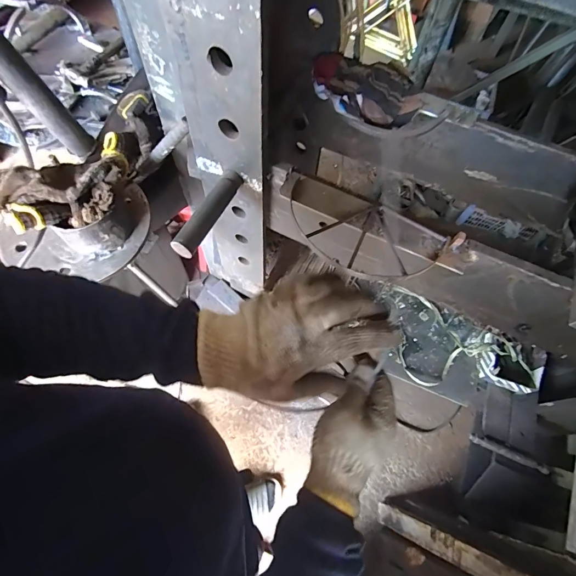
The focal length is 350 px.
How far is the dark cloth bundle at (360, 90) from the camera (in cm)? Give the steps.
Edges: (312, 81), (421, 102)
Physical size ≈ 19.4 cm
Size in the image = sqrt((421 - 312)^2 + (102 - 81)^2) = 111 px
Depth = focal length * physical size / size in the image = 350 * 19.4 / 111 = 61.2 cm
